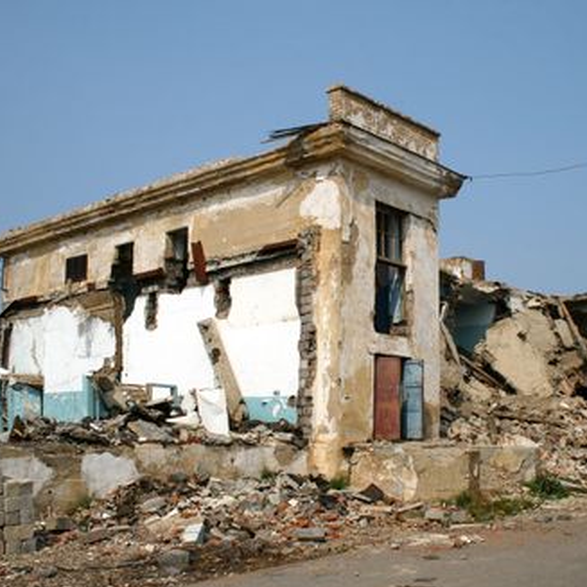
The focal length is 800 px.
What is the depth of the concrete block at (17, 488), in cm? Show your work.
Edge pixels: (4, 488), (33, 488)
Actual span ≈ 34.9 cm
Apparent span = 33 - 4 = 29 px
Distance = focal length × actual span / apparent span = 800 × 34.9 / 29 = 962.8 cm
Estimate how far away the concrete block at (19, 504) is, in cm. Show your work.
Edge pixels: (3, 505), (33, 502)
Actual span ≈ 35.1 cm
Apparent span = √((33 - 3)² + (505 - 502)²) = 30 px
Distance = focal length × actual span / apparent span = 800 × 35.1 / 30 = 936.0 cm
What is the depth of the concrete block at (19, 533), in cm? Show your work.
Edge pixels: (3, 534), (35, 530)
Actual span ≈ 37.3 cm
Apparent span = √((35 - 3)² + (534 - 530)²) = 32 px
Distance = focal length × actual span / apparent span = 800 × 37.3 / 32 = 932.5 cm
